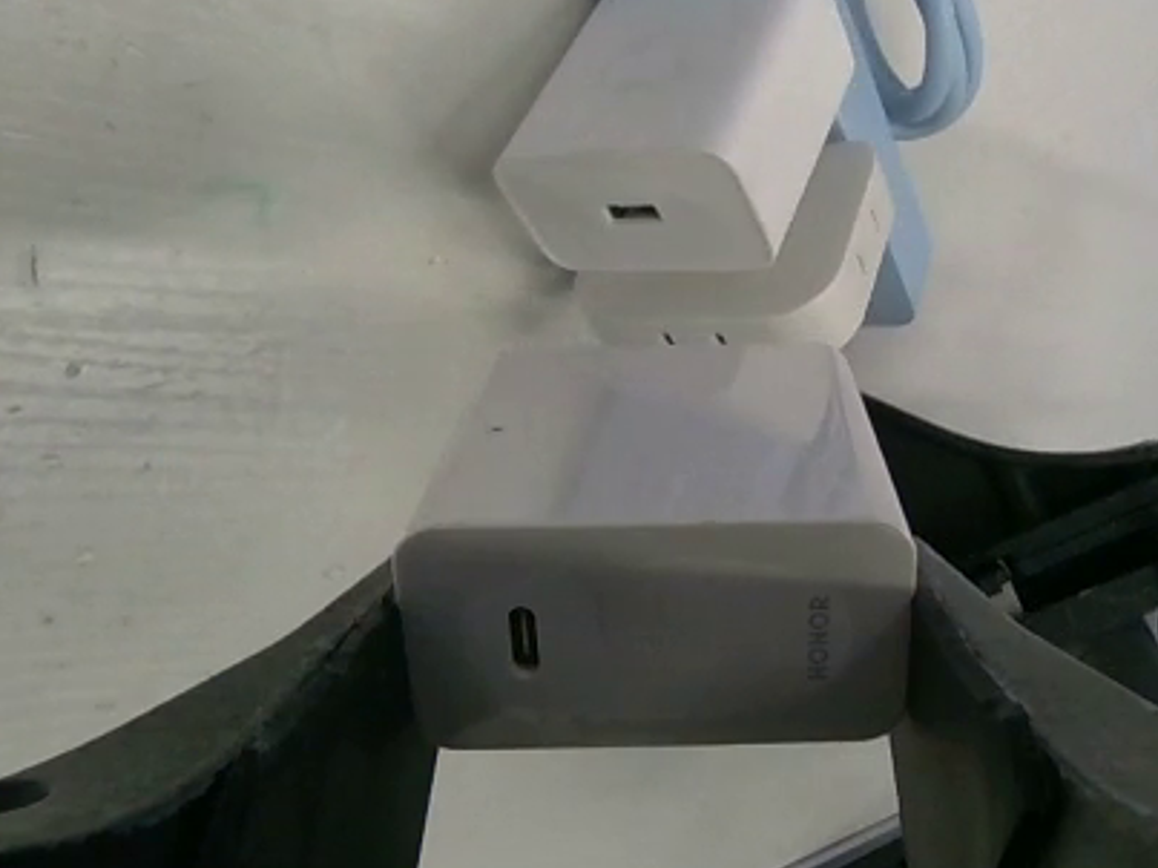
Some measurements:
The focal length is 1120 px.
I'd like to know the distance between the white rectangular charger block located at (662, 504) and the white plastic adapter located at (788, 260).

11.9 centimeters

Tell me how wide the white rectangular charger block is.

5.3 centimeters

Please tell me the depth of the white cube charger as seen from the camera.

19.8 centimeters

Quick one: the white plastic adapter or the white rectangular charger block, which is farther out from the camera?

the white plastic adapter

